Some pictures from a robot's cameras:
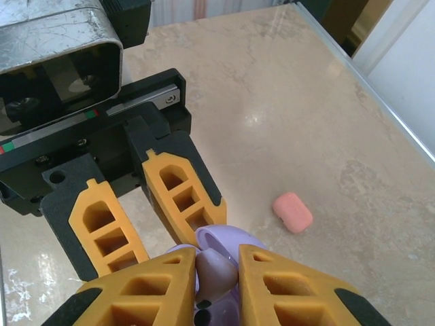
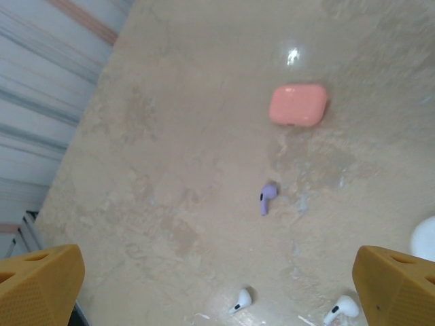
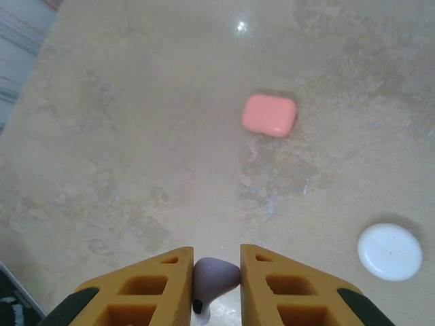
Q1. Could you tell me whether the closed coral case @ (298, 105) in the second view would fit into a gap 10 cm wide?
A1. Yes

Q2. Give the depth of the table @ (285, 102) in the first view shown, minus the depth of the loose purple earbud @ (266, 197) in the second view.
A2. 25.3 cm

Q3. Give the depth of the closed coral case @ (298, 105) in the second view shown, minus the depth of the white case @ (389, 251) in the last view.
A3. 4.3 cm

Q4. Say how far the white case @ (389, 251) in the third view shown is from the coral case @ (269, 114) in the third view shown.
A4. 17.5 cm

